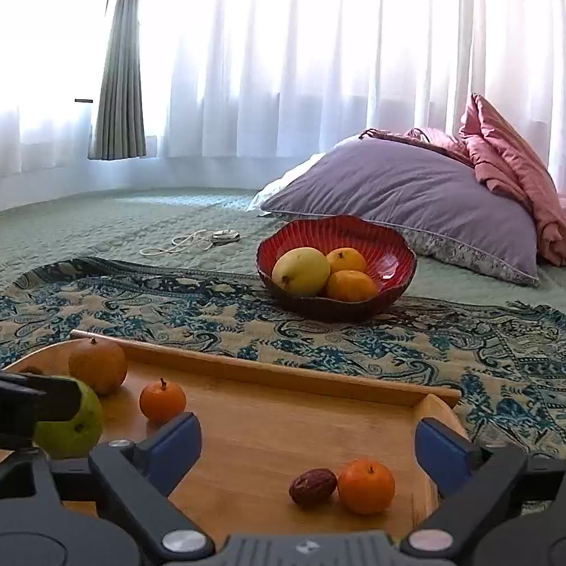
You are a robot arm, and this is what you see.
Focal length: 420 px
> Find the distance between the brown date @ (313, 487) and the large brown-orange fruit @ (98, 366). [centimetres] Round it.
About 19 centimetres.
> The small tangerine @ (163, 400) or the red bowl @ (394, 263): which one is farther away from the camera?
I'd go with the red bowl.
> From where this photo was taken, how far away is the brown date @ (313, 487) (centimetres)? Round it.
That's 24 centimetres.
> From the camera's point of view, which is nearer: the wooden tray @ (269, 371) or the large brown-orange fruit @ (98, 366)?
It's the large brown-orange fruit.
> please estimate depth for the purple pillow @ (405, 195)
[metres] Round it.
I'd estimate 0.88 metres.
